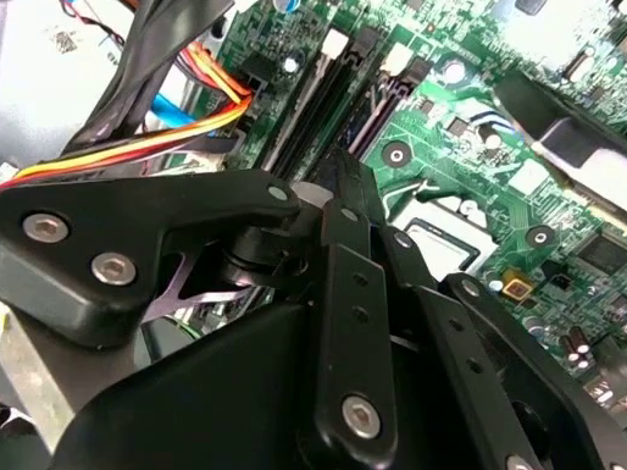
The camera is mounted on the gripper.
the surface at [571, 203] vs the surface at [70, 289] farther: the surface at [571, 203]
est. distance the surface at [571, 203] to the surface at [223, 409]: 18.4 centimetres
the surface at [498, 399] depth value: 8.3 centimetres
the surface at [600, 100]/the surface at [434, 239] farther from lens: the surface at [434, 239]
